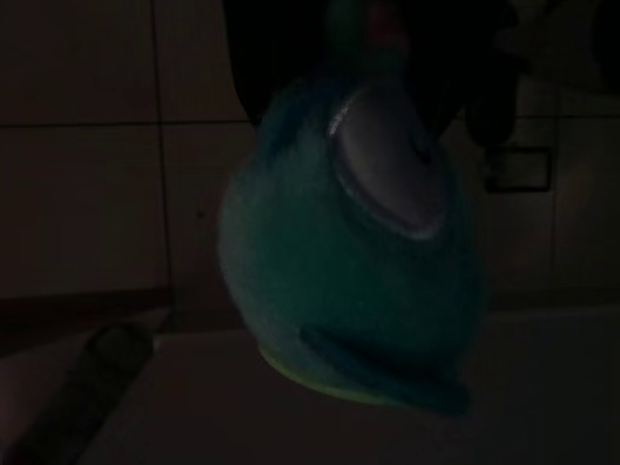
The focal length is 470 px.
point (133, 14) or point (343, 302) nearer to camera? point (343, 302)
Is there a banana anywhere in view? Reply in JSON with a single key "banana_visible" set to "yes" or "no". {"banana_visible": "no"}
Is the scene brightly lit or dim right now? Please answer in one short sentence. The scene is very dim.
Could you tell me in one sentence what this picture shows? A very dark view of a rounded teal plush toy with a large pale eye patch, held above a surface with tile-like lines.
